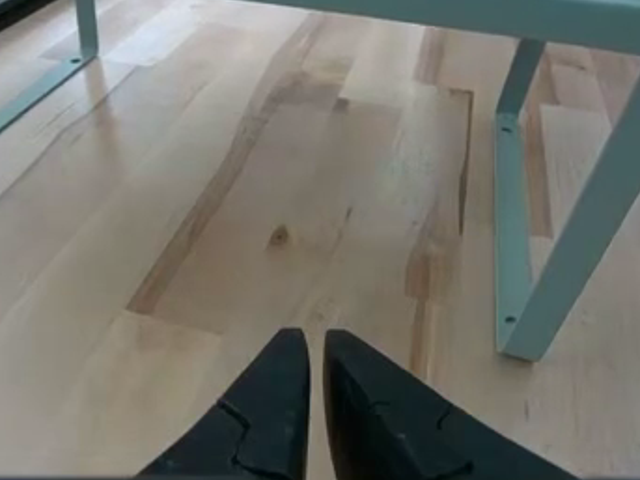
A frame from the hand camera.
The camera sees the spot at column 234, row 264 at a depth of 26.2 centimetres.
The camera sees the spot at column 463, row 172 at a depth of 33.6 centimetres.
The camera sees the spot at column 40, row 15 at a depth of 45.3 centimetres.
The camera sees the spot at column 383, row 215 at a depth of 29.9 centimetres.
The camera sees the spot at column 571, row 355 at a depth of 24.2 centimetres.
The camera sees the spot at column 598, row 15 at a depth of 15.5 centimetres.
